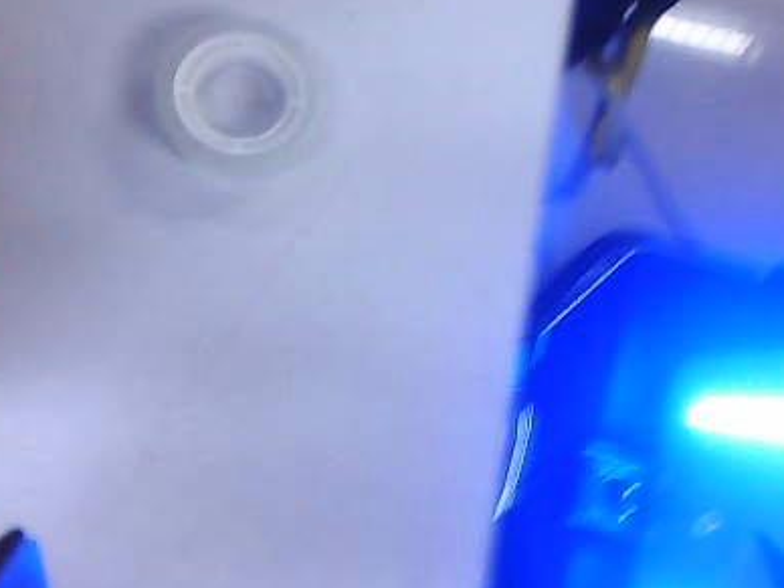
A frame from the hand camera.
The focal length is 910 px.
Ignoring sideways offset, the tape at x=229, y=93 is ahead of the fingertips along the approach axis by 192 millimetres.
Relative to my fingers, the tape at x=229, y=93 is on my left.
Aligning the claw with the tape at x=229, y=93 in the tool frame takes 67 millimetres left and 34 millimetres down.
